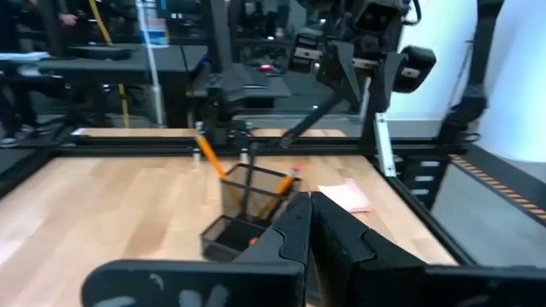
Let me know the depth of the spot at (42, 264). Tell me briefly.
The camera sees the spot at (42, 264) at a depth of 36.0 centimeters.
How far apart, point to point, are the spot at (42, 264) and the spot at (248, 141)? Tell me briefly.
The Euclidean distance from the spot at (42, 264) to the spot at (248, 141) measures 45.4 centimeters.
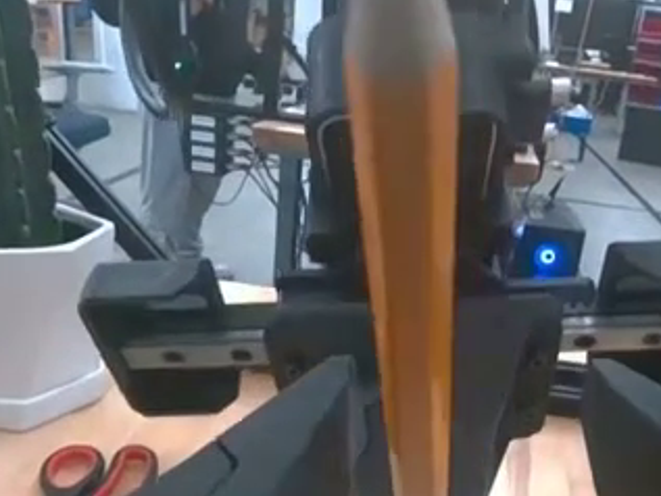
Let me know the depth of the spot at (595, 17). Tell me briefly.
The camera sees the spot at (595, 17) at a depth of 476.2 centimeters.
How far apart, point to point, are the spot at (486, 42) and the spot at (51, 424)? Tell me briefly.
The Euclidean distance from the spot at (486, 42) to the spot at (51, 424) measures 47.7 centimeters.
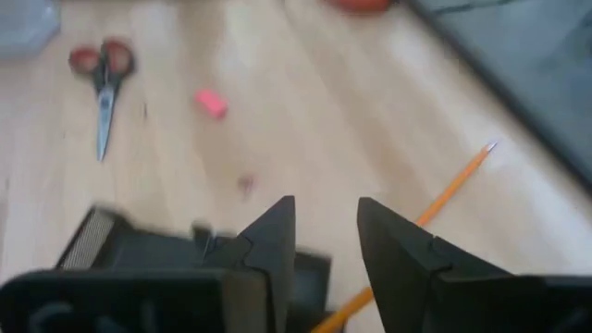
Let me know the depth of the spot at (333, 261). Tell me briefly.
The camera sees the spot at (333, 261) at a depth of 29.6 centimeters.
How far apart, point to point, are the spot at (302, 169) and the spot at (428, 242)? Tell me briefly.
The Euclidean distance from the spot at (302, 169) to the spot at (428, 242) measures 28.1 centimeters.
